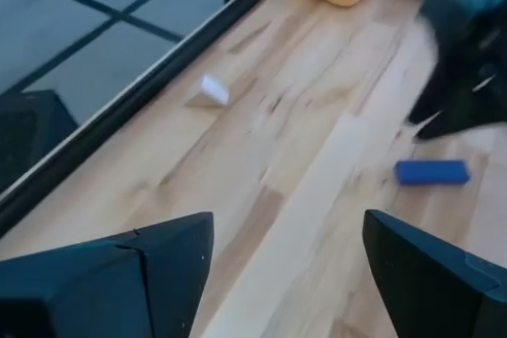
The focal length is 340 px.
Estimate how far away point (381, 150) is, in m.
0.40
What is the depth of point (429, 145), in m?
0.40
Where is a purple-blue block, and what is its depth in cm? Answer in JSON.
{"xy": [416, 173], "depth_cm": 37.0}
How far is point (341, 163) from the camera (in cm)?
38.7
